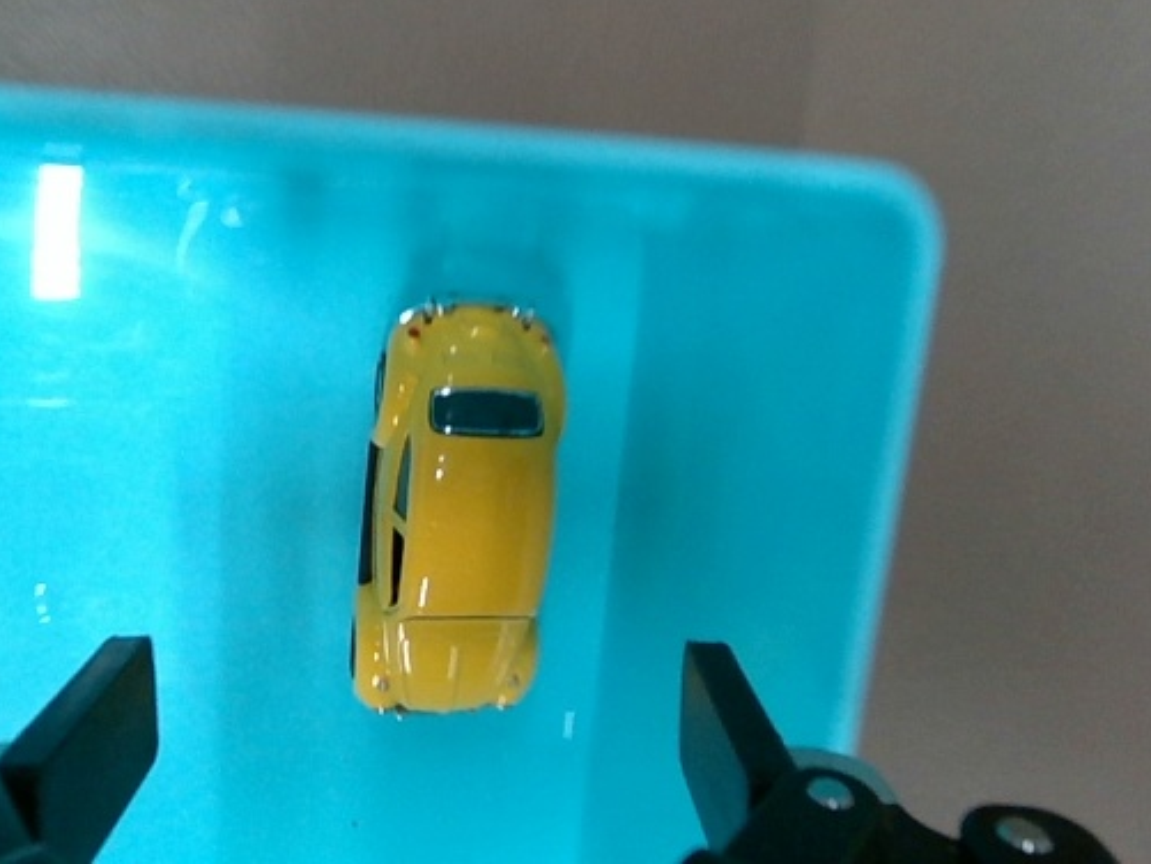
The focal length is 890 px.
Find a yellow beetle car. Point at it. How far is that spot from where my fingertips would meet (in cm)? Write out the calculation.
Where the fingertips would meet: at (422, 659), depth ≈ 16.4 cm
Yellow beetle car: at (467, 387), depth ≈ 17.8 cm
Forward = object depth - fingertip depth = 17.8 - 16.4 = 1.4 cm
Right of the fingertips ≈ 0.8 cm
Down from the fingertips ≈ -4.9 cm
Total distance = sqrt(forward^2 + right^2 + down^2) = sqrt(1.4^2 + 0.8^2 + (-4.9)^2) = 5.2 cm
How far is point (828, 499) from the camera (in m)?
0.166
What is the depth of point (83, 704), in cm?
12.7
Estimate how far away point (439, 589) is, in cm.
18.5
